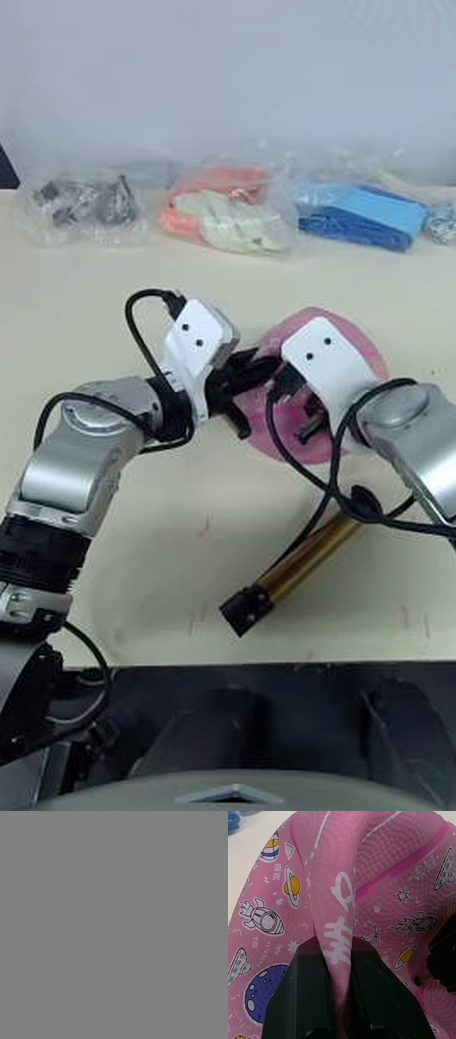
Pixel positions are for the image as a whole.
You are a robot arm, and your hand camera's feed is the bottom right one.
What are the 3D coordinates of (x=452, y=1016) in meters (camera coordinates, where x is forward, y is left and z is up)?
(0.144, -0.054, -0.045)

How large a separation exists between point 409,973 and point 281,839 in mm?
93

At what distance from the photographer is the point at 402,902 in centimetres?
11.9

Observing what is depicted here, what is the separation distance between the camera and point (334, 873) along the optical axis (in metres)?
0.074

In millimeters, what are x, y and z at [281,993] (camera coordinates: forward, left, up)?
(63, 14, -16)

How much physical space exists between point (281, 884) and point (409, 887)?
0.052 m

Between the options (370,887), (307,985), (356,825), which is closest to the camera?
(307,985)

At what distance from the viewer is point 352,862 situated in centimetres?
7.8

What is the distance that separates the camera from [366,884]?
10.6 cm

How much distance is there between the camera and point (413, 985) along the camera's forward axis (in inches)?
5.83

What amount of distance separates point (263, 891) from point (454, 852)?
0.082m

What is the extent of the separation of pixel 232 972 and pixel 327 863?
7.1 cm

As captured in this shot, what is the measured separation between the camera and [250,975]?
0.113 m

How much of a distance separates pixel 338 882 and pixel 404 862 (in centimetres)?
4.5

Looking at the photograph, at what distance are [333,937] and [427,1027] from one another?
1.13 inches

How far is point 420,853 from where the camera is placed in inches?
4.34

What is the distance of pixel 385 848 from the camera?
102mm

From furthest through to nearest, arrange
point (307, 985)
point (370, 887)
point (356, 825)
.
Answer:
point (370, 887) → point (356, 825) → point (307, 985)

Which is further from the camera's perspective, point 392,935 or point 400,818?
point 392,935

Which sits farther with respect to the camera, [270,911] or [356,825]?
[270,911]

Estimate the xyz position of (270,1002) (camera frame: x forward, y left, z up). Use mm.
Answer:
(63, 16, -18)

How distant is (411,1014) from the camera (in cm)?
6.3

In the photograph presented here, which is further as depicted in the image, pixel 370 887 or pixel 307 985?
pixel 370 887
